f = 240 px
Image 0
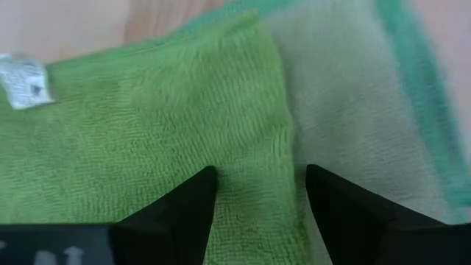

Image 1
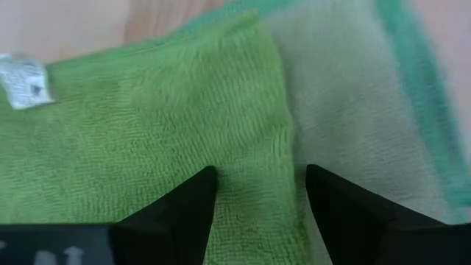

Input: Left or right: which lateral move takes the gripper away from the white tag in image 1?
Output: Right.
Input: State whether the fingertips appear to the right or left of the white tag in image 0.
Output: Right.
